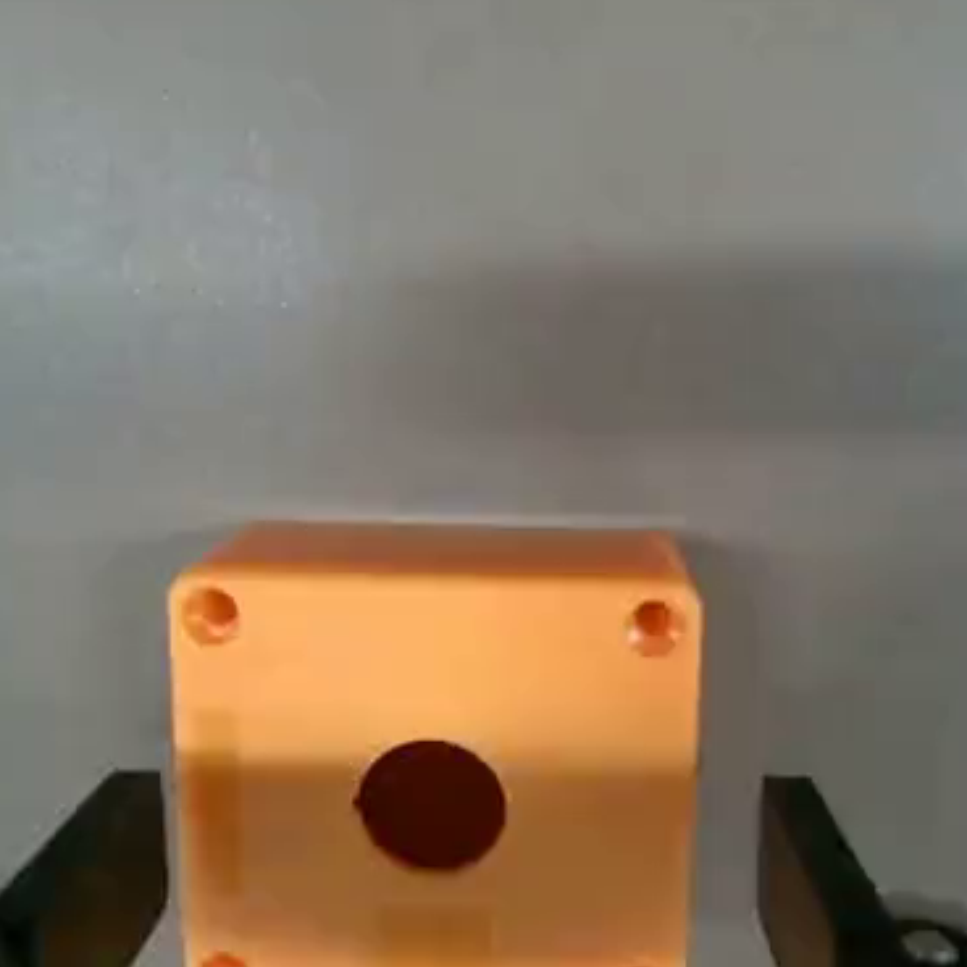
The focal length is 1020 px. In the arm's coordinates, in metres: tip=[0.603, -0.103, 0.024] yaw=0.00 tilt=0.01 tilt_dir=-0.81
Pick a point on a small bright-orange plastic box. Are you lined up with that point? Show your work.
Small bright-orange plastic box: pixel (571, 871)
Going straight down, the gripper lands at: (468, 791)
Offset right in the picture: about 0.015 m
Offset up in the picture: about -0.010 m
Picture right, in the arm's axes = (cos(yaw), sin(yaw)) = (cos(0.00), sin(0.00)) = (1.000, 0.000)
Picture up, in the arm's axes = (-sin(yaw), cos(yaw)) = (0.000, 1.000)
Move = offset right * picture right + offset up * picture up = 0.015 * (1.000, 0.000) + (-0.010) * (0.000, 1.000) = (0.015, -0.010) m
Target = tip + move = (0.603, -0.103) + (0.015, -0.010) = (0.618, -0.113) m
Length of the move = sqrt(0.015^2 + (-0.010)^2) = 0.018 m
Lined up (within 0.02 m)? 0.018 < 0.02, so yes
